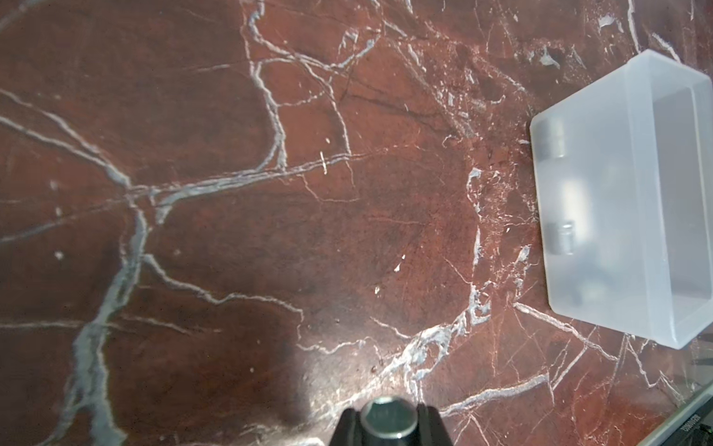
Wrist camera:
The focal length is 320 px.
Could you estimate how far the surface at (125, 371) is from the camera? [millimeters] Maybe 110 mm.
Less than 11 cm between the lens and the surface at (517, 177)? no
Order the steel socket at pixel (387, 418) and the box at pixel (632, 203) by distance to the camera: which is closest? The steel socket is closest.
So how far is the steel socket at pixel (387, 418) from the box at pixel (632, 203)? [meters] About 0.168 m, straight-line.
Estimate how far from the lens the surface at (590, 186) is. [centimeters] Close to 17.7 cm.
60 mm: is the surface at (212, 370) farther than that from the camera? yes
